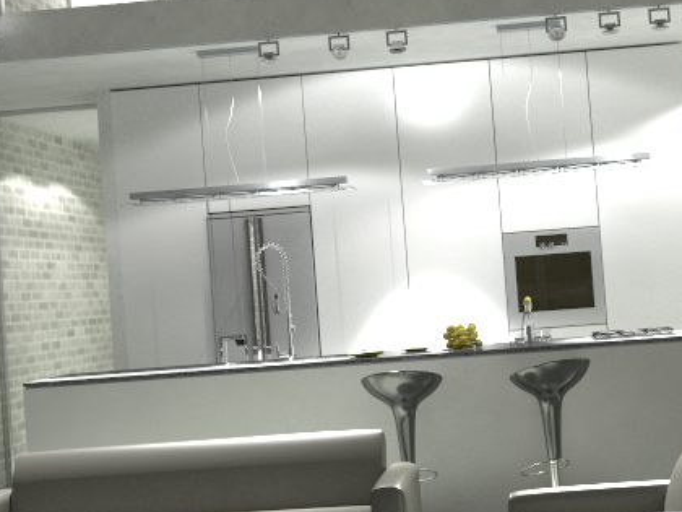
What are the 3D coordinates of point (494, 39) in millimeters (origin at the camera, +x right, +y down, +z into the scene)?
(1035, -1455, 9641)

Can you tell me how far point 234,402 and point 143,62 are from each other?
2.48 metres

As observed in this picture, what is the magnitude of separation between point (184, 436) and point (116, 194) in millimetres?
2642

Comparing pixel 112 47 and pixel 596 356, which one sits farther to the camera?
pixel 112 47

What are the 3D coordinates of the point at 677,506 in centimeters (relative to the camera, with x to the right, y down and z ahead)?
(119, 88, 503)

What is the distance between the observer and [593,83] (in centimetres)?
1025

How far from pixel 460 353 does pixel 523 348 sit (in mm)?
373

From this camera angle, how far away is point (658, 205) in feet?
33.4

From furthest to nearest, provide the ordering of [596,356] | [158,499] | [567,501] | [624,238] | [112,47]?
[624,238] > [112,47] > [596,356] > [158,499] > [567,501]

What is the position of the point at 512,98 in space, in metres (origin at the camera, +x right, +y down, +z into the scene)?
(1.24, -1.14, 10.33)

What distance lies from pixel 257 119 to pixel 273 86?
265 mm

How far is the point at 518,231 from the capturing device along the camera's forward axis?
33.8 ft

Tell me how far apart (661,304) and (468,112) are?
1954 mm

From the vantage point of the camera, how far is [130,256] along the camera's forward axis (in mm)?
10671

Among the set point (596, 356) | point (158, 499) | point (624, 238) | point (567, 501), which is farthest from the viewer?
point (624, 238)

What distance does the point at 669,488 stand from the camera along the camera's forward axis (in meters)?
5.37

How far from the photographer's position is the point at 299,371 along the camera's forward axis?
337 inches

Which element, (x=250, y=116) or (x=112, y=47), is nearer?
(x=112, y=47)

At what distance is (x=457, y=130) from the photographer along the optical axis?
408 inches

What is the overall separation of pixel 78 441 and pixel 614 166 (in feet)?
12.1

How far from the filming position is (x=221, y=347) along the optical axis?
1052 centimetres

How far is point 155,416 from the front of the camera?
8683mm

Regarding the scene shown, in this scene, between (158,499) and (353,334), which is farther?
(353,334)
